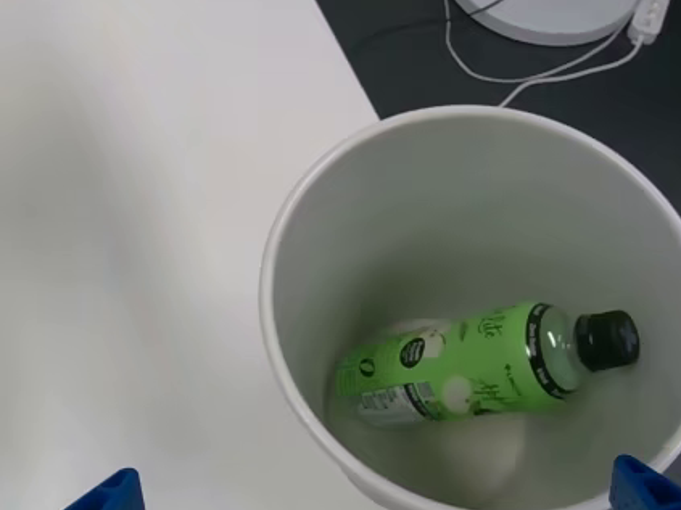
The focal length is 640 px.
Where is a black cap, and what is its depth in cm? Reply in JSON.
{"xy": [604, 341], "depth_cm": 32.6}
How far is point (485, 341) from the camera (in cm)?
35.0
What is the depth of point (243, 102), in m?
0.614
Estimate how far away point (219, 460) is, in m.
0.471
